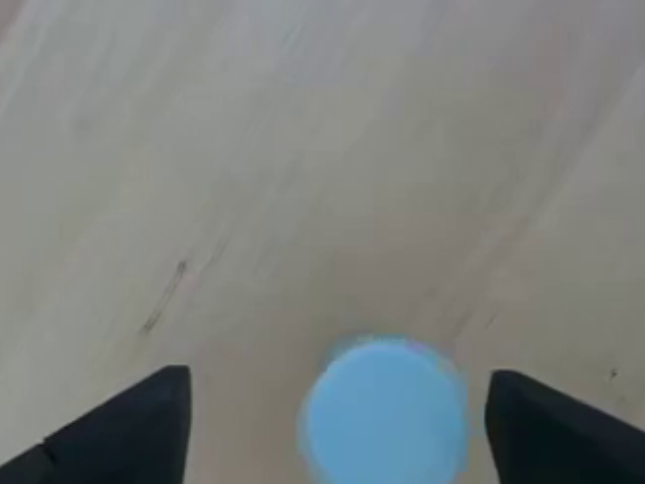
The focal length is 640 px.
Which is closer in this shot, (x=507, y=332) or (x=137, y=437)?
(x=137, y=437)

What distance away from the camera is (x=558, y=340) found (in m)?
0.160

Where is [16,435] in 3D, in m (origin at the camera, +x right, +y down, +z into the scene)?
(-0.081, 0.051, 0.161)

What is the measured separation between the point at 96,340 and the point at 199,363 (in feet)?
0.092

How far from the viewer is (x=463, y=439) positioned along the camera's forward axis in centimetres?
10.0

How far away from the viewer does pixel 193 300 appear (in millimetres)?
162

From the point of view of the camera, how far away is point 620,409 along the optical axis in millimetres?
159

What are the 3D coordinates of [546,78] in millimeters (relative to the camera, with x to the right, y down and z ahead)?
(54, -40, 164)

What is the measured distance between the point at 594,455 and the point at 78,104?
0.145 meters

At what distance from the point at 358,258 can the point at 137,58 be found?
0.076 m

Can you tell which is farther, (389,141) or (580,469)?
(389,141)

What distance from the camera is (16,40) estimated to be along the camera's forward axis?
167 mm

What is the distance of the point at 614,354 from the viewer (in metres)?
0.160

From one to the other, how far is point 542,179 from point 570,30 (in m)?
0.037

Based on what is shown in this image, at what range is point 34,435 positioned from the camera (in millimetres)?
161

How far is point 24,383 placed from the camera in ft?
0.531

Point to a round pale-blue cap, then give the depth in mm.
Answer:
[387, 427], 98 mm
